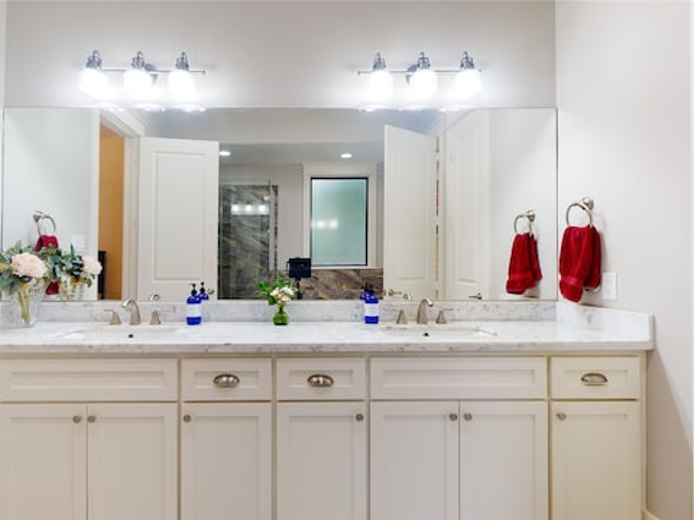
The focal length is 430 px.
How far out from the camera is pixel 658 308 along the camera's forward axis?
1.78 metres

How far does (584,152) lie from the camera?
221cm

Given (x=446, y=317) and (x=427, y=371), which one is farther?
(x=446, y=317)

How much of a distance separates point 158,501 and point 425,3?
2.64 m

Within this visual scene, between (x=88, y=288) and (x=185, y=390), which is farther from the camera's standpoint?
(x=88, y=288)

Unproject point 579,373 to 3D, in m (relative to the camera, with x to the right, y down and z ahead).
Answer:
(0.88, 0.44, 1.78)

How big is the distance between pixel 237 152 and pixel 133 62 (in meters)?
0.69

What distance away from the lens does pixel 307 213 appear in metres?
2.29

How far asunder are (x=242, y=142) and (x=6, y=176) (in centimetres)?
124

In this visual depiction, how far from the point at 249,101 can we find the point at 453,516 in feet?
6.88

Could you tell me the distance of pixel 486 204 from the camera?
7.90 ft

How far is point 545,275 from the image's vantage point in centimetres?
241

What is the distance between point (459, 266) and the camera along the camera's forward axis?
2371mm

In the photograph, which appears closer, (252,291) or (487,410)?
(487,410)

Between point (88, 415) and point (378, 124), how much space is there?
1.90 m

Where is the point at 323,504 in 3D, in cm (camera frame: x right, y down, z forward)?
(-9, 92, 163)

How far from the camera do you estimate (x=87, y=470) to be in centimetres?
151

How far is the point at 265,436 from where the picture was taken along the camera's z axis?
1605mm

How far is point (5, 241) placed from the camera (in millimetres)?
2060

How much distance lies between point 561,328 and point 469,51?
1.49 m

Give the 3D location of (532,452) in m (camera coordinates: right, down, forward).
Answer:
(0.70, 0.73, 1.74)
